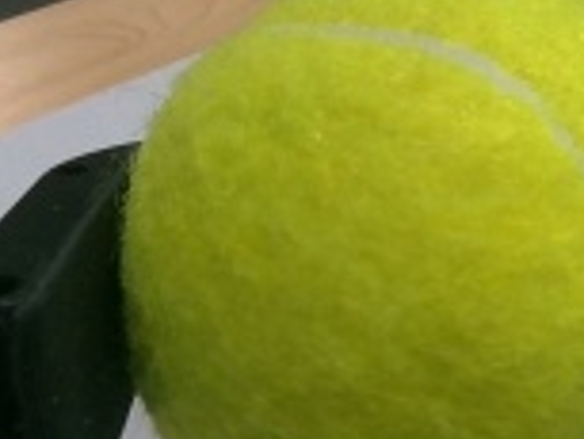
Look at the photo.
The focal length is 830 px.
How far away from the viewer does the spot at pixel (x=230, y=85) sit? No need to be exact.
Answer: 83mm.
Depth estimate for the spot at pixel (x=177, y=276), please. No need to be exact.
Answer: 84mm.
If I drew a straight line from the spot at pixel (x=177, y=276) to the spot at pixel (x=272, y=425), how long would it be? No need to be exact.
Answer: 18mm.
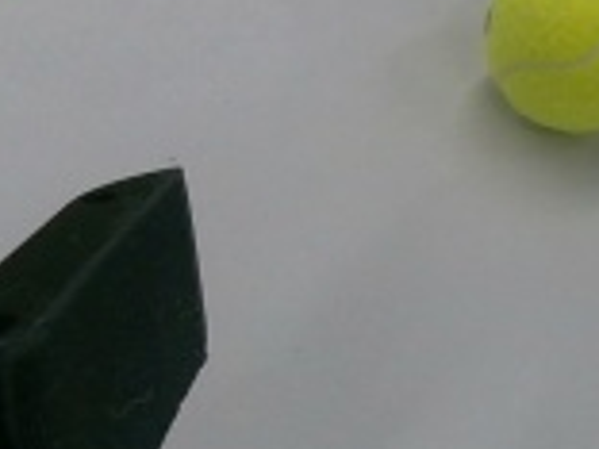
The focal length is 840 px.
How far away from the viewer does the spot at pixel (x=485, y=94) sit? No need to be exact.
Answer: 311mm.
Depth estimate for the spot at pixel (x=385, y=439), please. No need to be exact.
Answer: 227mm.
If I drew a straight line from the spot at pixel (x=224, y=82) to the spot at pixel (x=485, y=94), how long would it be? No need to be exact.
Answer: 95mm.
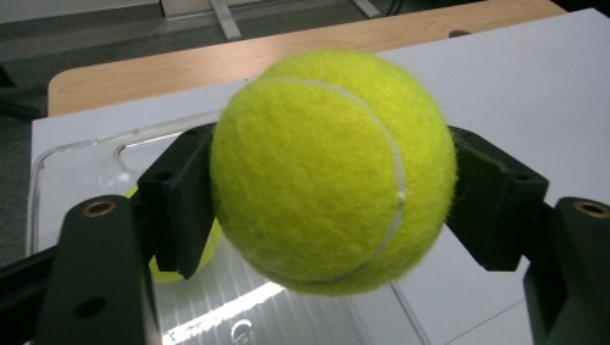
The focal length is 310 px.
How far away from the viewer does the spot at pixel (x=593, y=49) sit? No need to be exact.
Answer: 452mm.
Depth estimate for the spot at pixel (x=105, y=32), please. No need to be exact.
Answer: 1465mm.
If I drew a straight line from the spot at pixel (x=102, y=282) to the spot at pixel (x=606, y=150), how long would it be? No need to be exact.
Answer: 458mm.
